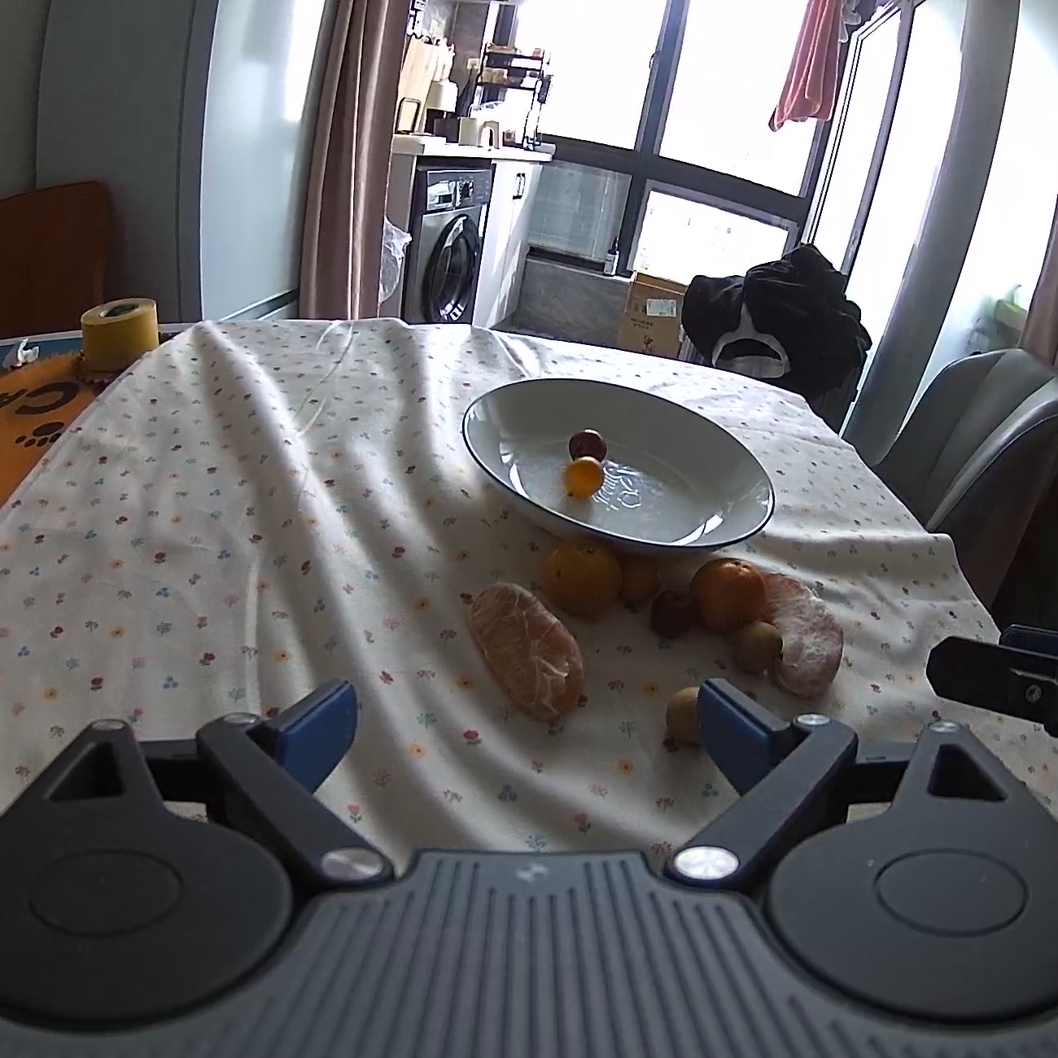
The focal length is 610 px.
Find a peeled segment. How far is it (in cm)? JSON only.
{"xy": [533, 655], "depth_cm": 26.1}
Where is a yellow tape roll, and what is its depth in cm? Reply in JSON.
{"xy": [121, 332], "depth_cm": 43.6}
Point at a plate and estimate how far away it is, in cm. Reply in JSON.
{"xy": [682, 487], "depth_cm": 41.5}
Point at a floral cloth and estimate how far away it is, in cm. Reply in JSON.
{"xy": [271, 512], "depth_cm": 32.5}
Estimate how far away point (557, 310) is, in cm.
283.2
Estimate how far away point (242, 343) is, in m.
0.519
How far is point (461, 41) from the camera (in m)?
2.110
